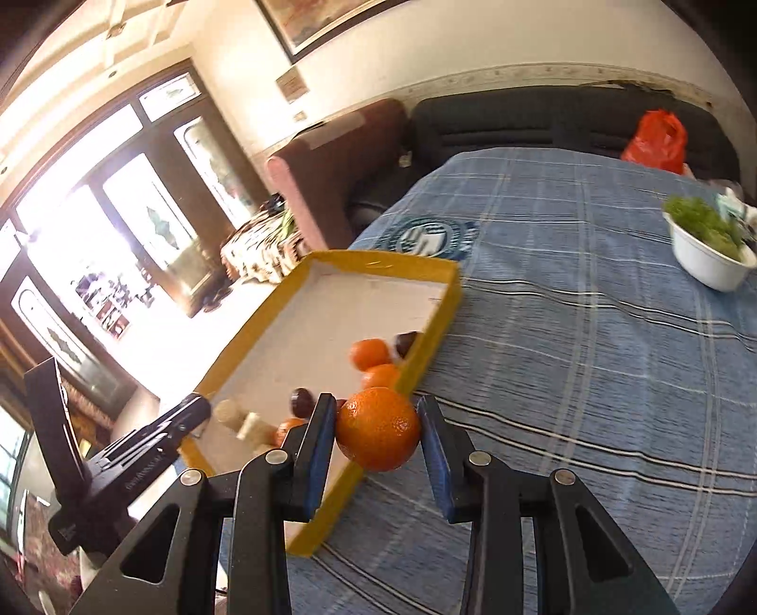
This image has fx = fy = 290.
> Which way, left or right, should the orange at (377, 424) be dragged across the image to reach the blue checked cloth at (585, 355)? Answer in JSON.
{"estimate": "right"}
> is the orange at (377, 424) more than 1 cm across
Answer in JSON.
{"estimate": true}
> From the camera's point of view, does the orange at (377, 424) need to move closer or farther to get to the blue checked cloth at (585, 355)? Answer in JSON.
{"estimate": "farther"}
